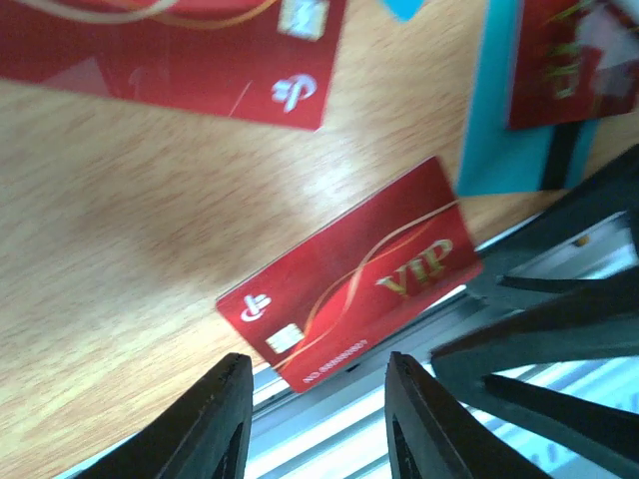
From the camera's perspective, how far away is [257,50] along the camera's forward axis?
0.10m

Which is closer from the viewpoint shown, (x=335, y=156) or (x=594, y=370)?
(x=335, y=156)

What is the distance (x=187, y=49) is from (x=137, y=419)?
0.385 ft

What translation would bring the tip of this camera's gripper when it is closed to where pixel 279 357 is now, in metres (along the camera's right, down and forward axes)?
(-0.014, 0.009, 0.042)

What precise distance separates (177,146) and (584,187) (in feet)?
0.44

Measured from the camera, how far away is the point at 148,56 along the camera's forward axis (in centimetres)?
9.0

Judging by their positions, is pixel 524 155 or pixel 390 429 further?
pixel 524 155

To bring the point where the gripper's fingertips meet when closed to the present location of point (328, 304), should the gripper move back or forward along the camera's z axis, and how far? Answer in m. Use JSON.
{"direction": "forward", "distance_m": 0.039}

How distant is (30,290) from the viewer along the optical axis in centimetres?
10.4

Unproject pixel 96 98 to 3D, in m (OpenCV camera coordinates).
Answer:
(-0.051, -0.032, 0.091)

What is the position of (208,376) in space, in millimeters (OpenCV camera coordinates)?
(-22, 28, 78)

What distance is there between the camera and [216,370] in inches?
3.21

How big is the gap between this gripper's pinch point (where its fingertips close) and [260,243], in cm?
4.3

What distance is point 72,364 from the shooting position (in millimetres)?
116

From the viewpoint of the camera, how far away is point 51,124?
0.296ft

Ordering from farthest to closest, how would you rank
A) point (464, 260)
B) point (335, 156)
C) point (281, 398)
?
point (281, 398), point (464, 260), point (335, 156)

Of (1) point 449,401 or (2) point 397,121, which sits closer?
(1) point 449,401

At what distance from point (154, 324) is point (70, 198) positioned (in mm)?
44

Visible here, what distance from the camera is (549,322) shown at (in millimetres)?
90

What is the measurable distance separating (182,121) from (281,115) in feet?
0.08

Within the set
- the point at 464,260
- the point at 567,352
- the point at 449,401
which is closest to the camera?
the point at 449,401

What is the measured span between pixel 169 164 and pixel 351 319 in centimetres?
8.0

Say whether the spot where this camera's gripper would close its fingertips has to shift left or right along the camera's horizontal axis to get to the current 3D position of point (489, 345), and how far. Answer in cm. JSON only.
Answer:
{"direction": "right", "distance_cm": 4.5}

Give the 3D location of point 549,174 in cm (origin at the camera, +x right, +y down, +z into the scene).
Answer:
(8.4, -2.2, 13.9)

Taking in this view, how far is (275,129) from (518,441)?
0.20 meters

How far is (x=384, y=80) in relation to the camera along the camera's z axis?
0.356 ft

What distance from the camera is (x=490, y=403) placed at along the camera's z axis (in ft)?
0.37
